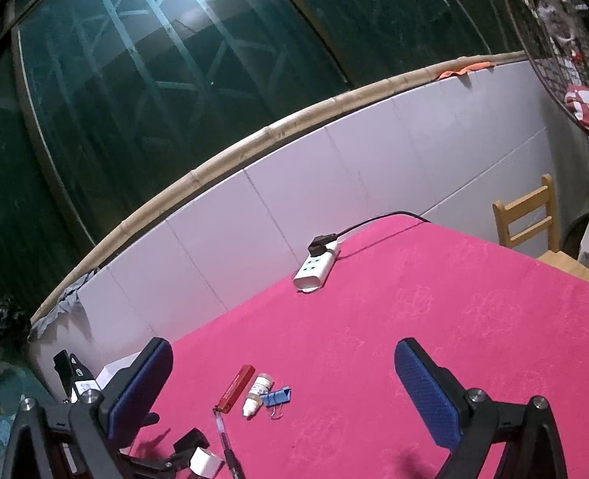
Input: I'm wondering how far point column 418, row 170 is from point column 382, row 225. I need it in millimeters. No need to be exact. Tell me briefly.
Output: 187 millimeters or so.
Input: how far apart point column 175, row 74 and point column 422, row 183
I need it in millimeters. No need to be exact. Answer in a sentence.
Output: It comes to 756 millimeters.
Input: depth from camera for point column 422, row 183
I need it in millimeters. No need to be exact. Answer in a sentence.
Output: It's about 590 millimeters away.
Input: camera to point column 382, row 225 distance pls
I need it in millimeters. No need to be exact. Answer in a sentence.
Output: Its depth is about 542 millimeters.
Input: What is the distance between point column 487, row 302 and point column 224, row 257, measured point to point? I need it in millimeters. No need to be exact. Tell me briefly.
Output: Around 483 millimeters, point to point.
